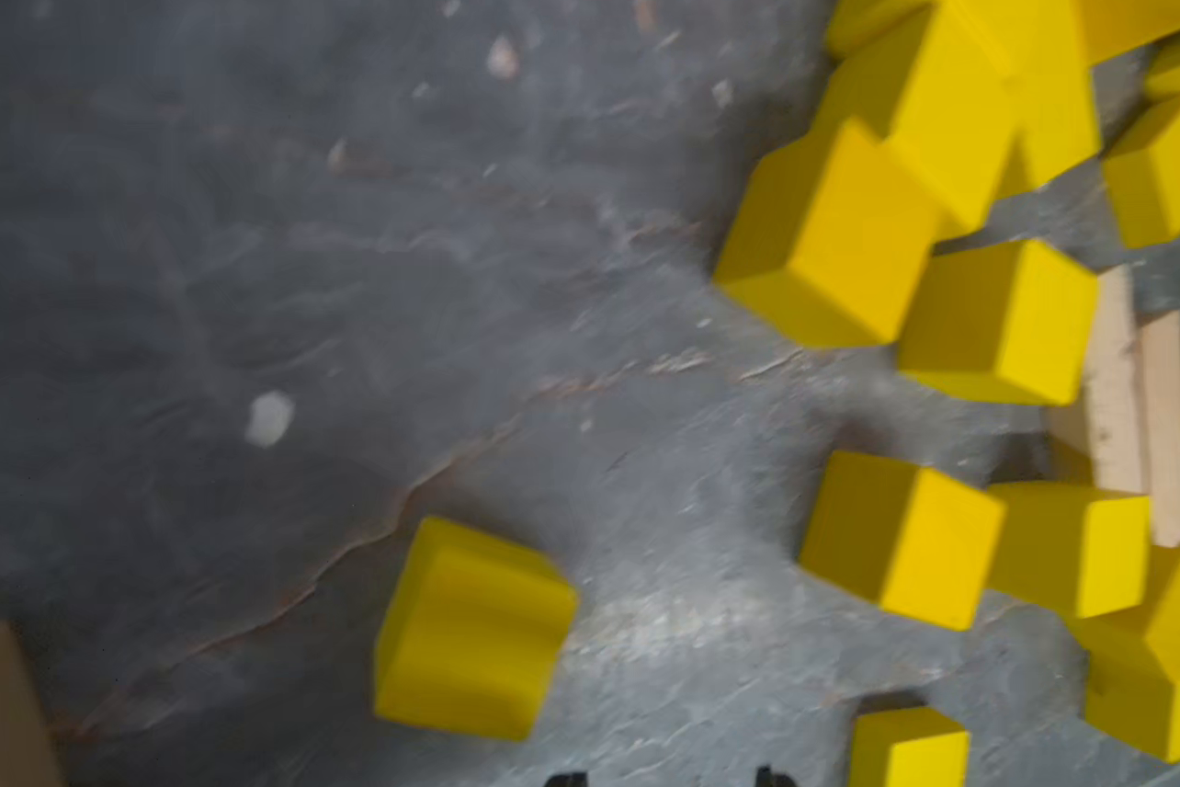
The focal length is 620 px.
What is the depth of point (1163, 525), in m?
0.205
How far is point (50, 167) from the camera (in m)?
0.086
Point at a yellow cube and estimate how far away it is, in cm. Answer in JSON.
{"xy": [836, 220], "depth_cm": 11.4}
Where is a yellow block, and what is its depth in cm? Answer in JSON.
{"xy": [910, 745], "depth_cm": 15.9}
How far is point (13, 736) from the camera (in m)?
0.085
